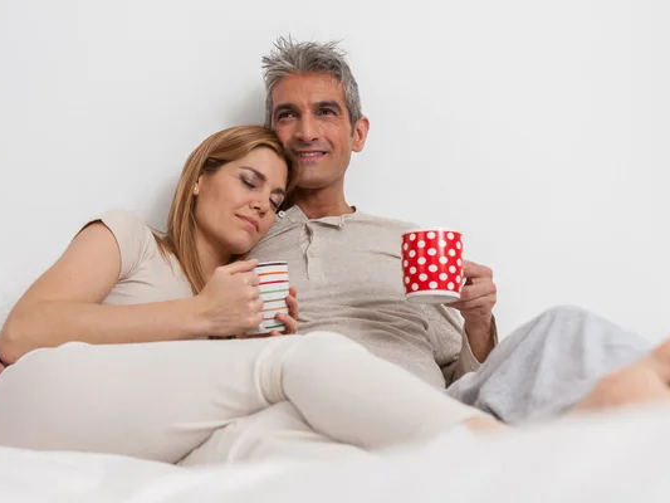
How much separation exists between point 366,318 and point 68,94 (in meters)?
0.96

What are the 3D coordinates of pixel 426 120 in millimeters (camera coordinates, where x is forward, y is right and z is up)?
(2105, 241, 344)

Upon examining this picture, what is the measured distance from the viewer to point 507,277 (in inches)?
79.8

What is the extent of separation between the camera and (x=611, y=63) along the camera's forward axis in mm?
2155

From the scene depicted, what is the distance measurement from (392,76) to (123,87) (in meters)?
0.69

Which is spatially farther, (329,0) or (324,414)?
(329,0)

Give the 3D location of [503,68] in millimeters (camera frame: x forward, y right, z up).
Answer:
(2147, 450, 488)

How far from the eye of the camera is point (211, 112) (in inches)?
80.0

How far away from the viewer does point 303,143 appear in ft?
6.07

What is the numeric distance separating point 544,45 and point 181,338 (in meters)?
1.37

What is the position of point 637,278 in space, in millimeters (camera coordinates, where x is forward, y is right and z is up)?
(2036, 765, -68)

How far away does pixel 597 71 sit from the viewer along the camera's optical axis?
84.7 inches

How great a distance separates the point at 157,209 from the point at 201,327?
700mm

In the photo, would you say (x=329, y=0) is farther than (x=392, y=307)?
Yes

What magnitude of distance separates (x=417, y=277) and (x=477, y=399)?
269 mm

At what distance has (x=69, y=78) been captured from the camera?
1987 mm

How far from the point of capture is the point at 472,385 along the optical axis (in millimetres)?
1131

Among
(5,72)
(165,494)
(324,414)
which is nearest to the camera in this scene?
(165,494)

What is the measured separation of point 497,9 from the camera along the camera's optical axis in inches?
85.9

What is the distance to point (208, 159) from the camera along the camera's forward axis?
1.72 m

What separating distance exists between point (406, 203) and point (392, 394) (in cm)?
126

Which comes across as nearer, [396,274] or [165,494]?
[165,494]

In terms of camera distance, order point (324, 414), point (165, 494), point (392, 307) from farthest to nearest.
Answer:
point (392, 307), point (324, 414), point (165, 494)
